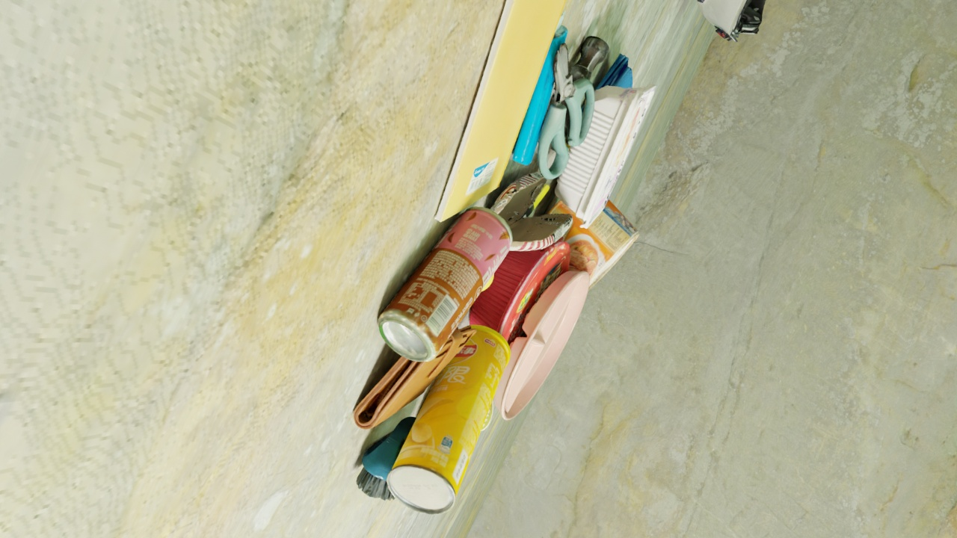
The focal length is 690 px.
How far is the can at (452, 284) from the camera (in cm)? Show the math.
Edges: (502, 218), (396, 353)
Physical size parallel to the image plane ≈ 15.0 cm
Size in the image = √((502 − 396)² + (353 − 218)²) = 172 px
Depth = focal length × physical size ÷ size in the image = 690 × 15.0 ÷ 172 = 60.2 cm
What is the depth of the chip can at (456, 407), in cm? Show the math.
Edges: (495, 331), (412, 508)
Physical size parallel to the image plane ≈ 20.9 cm
Size in the image = √((495 − 412)² + (508 − 331)²) = 195 px
Depth = focal length × physical size ÷ size in the image = 690 × 20.9 ÷ 195 = 74.0 cm
